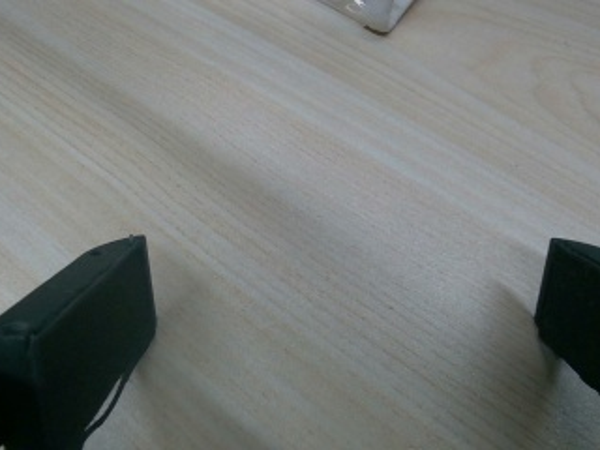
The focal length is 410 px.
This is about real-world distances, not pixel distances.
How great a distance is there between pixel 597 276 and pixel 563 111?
79 millimetres

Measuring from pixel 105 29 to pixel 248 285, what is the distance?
113mm

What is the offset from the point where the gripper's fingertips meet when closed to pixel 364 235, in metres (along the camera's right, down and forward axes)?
(0.006, -0.004, -0.004)

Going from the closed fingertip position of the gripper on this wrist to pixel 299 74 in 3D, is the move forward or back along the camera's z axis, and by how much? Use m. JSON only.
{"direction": "forward", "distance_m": 0.023}

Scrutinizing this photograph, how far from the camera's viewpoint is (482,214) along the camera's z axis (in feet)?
0.362

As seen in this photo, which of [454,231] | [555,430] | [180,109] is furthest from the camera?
[180,109]

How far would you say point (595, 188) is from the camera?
0.373ft

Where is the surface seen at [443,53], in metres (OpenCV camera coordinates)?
(0.050, -0.059, 0.140)

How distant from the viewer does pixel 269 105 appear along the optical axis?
0.424 feet

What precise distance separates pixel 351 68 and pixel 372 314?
0.084 metres

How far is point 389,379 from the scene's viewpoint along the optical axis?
0.300ft

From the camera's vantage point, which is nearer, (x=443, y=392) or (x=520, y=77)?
(x=443, y=392)

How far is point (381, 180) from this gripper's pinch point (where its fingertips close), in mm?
23

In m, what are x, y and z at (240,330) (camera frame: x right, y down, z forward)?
(-0.014, 0.025, 0.097)

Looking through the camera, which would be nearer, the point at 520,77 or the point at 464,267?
the point at 464,267

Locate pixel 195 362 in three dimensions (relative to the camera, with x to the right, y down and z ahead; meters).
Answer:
(-0.024, 0.032, 0.094)

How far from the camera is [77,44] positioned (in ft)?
0.473

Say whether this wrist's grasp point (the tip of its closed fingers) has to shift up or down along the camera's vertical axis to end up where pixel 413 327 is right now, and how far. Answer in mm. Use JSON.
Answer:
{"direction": "down", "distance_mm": 18}

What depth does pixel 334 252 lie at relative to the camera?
0.106 m

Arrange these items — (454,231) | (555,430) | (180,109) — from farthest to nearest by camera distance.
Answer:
(180,109), (454,231), (555,430)

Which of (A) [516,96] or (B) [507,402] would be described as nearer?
(B) [507,402]

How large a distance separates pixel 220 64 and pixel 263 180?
5.0 cm

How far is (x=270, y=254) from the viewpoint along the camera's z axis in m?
0.106

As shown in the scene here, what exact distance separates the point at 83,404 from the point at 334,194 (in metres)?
0.076

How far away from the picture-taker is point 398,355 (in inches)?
3.69

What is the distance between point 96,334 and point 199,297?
37mm

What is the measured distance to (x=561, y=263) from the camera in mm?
78
